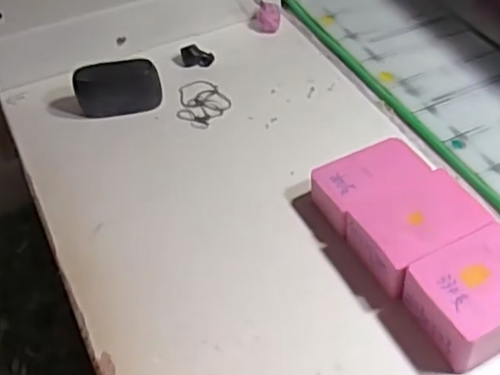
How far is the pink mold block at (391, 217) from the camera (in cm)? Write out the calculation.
Endpoints: (312, 170), (403, 283)
Actual span ≈ 8.7 cm
Span in pixels = sqrt((403 - 312)^2 + (283 - 170)^2) = 145 px
Focal length ≈ 610 px
Depth = focal length * actual span / span in pixels = 610 * 8.7 / 145 = 36.6 cm
